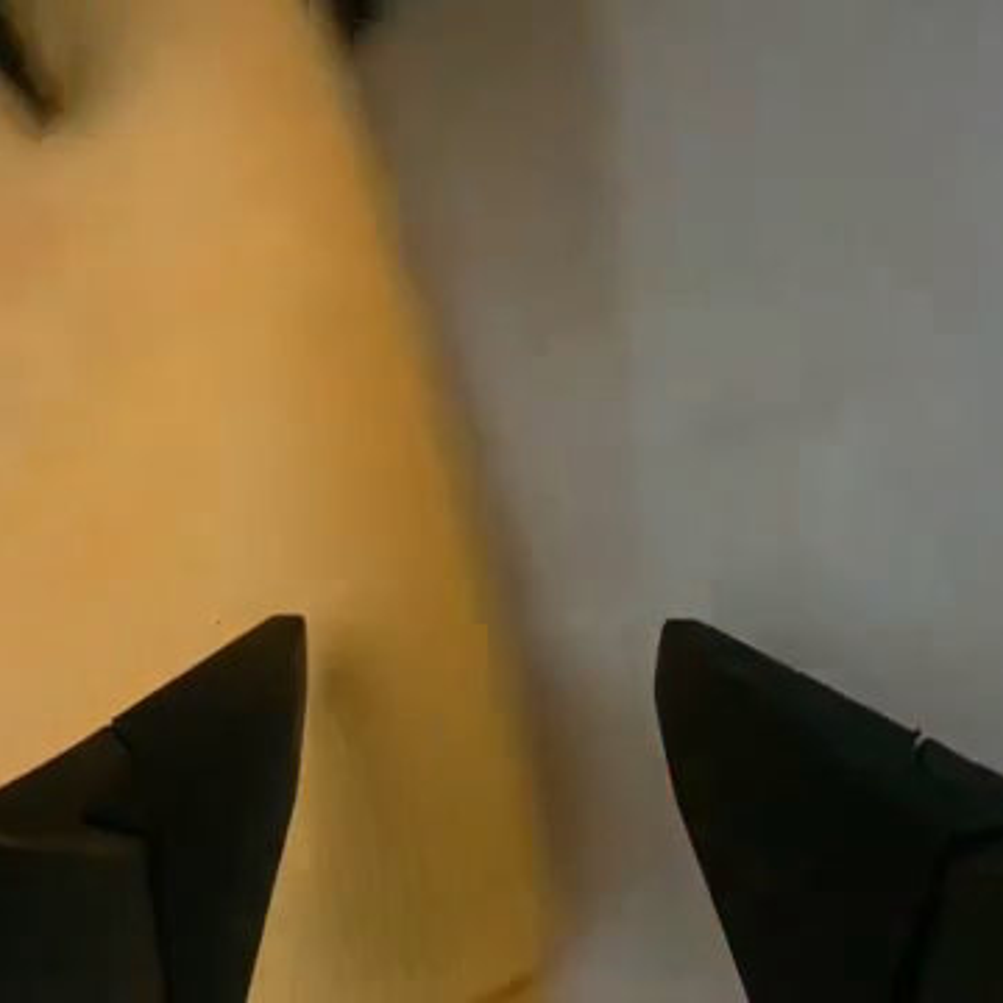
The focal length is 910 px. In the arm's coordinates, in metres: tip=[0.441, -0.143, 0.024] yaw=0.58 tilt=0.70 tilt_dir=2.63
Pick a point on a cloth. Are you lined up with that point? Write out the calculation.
Cloth: pixel (79, 430)
Going straight down, the gripper lands at: (536, 681)
Error right in the picture ≈ -0.078 m
Error up in the picture ≈ 0.045 m
Picture right, in the arm's axes = (cos(yaw), sin(yaw)) = (cos(0.58), sin(0.58)) = (0.836, 0.548)
Picture up, in the arm's axes = (-sin(yaw), cos(yaw)) = (-0.548, 0.836)
Move = error right × picture right + error up × picture up = -0.078 × (0.836, 0.548) + 0.045 × (-0.548, 0.836) = (-0.090, -0.005) m
Goal = tip + move = (0.441, -0.143) + (-0.090, -0.005) = (0.351, -0.148) m
Length of the move = √((-0.090)² + (-0.005)²) = 0.090 m
Lined up (within 0.02 m)? 0.090 ≥ 0.02, so no
